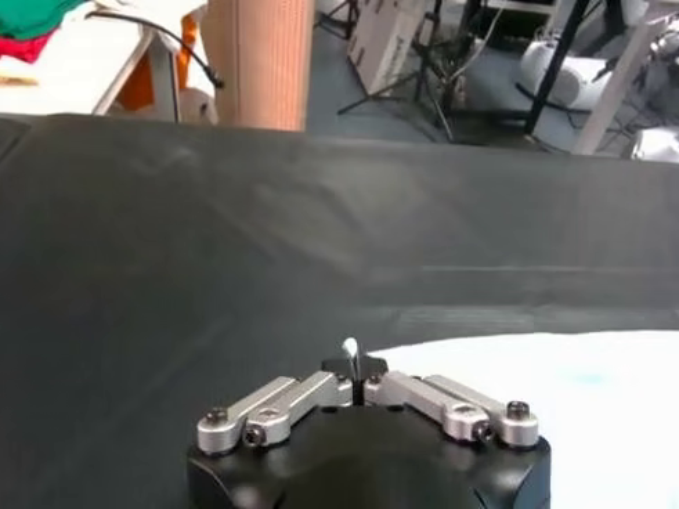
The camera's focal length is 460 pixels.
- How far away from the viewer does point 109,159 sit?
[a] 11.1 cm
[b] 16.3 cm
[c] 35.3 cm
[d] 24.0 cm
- [c]
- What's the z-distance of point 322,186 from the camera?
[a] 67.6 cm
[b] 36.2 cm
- [b]
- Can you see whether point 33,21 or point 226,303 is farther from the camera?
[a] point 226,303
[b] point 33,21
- [b]
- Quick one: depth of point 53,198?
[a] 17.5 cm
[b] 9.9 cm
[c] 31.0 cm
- [c]
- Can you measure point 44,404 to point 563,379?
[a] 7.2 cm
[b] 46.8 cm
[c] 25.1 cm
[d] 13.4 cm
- [c]
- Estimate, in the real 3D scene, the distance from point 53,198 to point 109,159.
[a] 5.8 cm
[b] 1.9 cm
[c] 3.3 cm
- [a]
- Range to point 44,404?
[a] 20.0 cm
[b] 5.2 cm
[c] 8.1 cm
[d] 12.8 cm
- [a]
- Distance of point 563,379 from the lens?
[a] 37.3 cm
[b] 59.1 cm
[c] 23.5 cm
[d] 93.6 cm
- [c]
